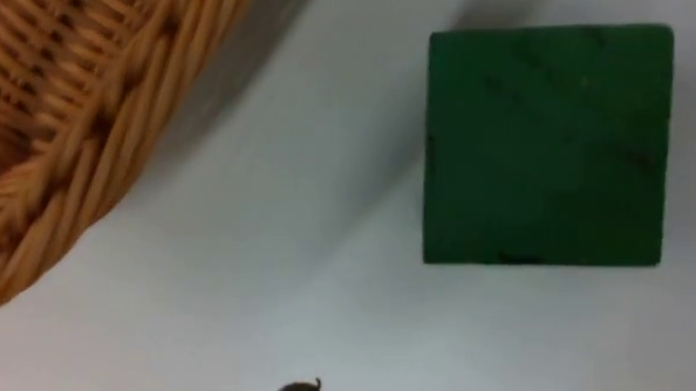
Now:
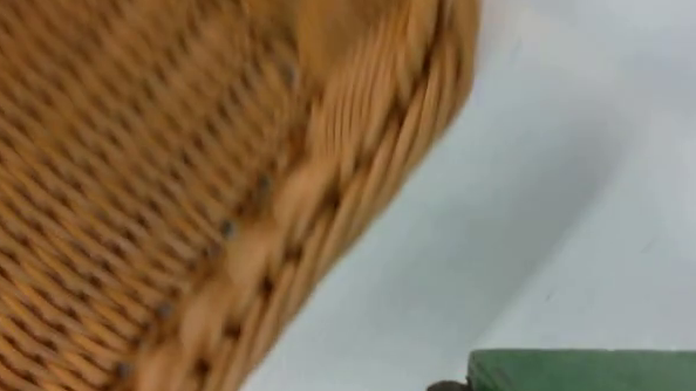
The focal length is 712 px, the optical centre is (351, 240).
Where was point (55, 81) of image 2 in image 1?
out of view
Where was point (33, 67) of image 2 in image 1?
out of view
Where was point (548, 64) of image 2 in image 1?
out of view
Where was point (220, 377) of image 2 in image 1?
[188, 42]
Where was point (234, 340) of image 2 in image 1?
[200, 0]
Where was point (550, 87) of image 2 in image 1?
out of view
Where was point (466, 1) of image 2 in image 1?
out of view
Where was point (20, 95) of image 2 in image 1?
out of view
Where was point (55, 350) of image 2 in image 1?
[53, 65]
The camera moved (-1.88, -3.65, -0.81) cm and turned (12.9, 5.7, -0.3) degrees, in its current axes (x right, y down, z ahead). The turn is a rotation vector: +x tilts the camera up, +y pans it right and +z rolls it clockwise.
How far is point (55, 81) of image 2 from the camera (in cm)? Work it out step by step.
Match in image 1: out of view, so can't triangulate
Depth ≈ 21.6 cm
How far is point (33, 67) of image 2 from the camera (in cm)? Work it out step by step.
Match in image 1: out of view, so can't triangulate
Depth ≈ 21.5 cm
